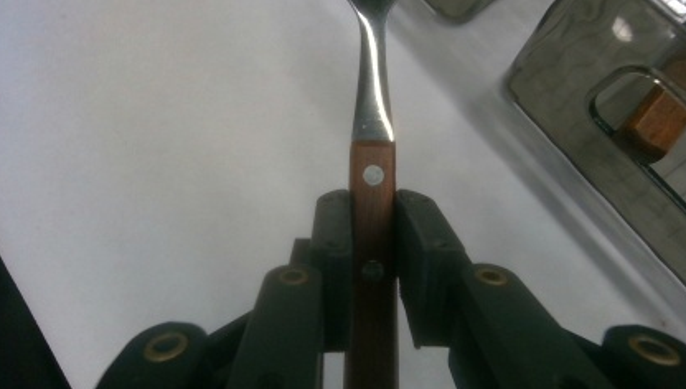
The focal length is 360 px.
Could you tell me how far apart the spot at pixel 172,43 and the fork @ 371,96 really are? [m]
0.153 meters

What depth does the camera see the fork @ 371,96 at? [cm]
8.9 centimeters

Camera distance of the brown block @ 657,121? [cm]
11.5 centimeters

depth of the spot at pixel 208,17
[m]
0.192 meters

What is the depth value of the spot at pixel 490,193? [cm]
16.4 centimeters

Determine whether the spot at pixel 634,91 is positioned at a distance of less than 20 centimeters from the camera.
Yep

